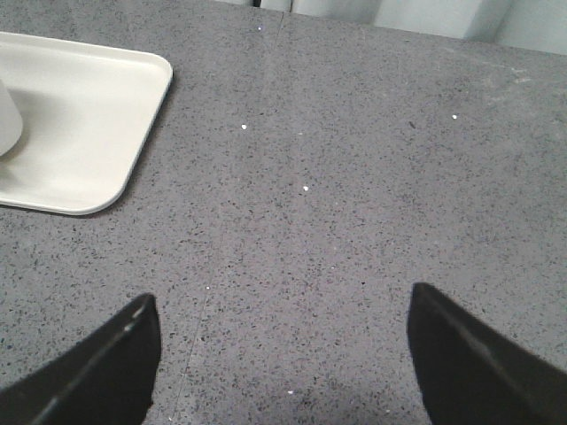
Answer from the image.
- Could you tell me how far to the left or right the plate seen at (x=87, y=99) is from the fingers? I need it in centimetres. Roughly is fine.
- 20 cm to the left, approximately.
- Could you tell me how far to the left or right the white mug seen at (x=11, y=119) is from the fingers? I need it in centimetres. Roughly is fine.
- 24 cm to the left, approximately.
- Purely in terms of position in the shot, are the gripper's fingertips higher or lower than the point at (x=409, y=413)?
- The gripper's fingertips are higher in the shot.
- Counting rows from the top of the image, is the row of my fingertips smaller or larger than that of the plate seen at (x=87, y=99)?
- The row number is larger for the fingertips.
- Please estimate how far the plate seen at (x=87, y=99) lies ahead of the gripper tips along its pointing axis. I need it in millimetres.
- Looks like 362 mm.
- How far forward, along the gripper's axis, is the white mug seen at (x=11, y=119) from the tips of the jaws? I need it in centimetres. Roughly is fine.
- Roughly 30 cm.
